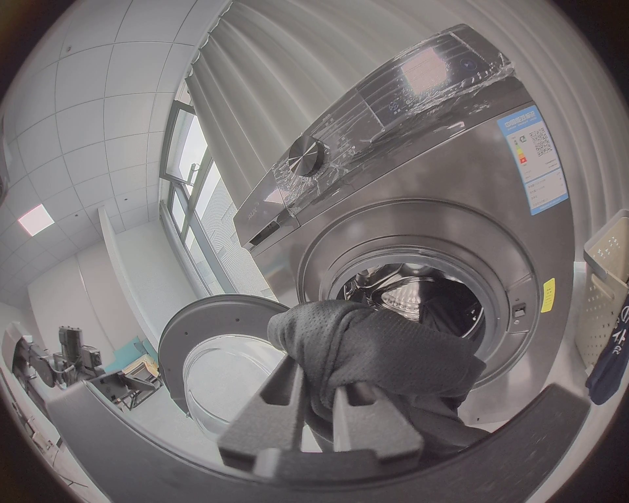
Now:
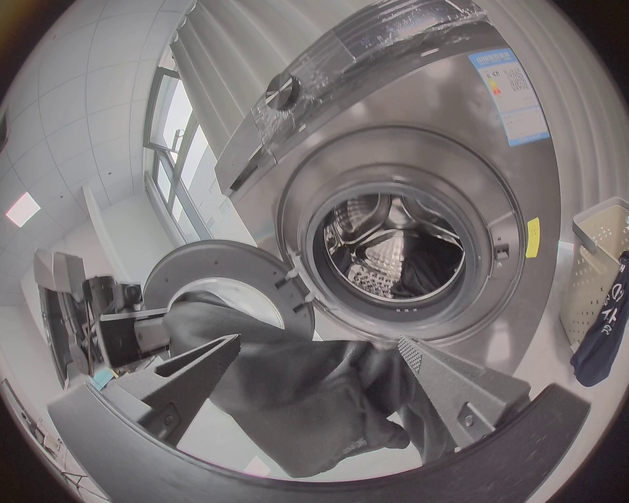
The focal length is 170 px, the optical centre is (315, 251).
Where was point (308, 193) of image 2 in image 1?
[331, 256]
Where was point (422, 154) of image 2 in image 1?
[447, 227]
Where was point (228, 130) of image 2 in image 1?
[242, 170]
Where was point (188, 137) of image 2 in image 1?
[203, 171]
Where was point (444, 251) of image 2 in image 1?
[459, 294]
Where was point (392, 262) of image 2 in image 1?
[409, 305]
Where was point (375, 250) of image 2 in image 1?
[391, 294]
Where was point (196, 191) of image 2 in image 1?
[209, 220]
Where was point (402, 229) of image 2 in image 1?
[418, 275]
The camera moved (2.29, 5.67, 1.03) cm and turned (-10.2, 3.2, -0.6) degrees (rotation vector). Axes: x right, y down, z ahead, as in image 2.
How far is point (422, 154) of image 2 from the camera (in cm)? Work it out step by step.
In image 1: (447, 227)
Lens distortion: too large to triangulate
Depth by eye ≈ 16.5 cm
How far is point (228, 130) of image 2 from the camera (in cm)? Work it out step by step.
In image 1: (242, 170)
Lens distortion: too large to triangulate
Depth by eye ≈ 86.6 cm
